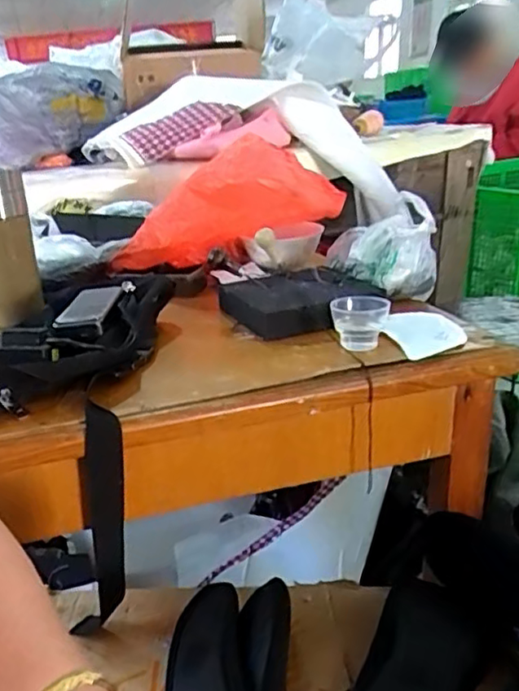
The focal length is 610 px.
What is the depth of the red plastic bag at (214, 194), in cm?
86.0
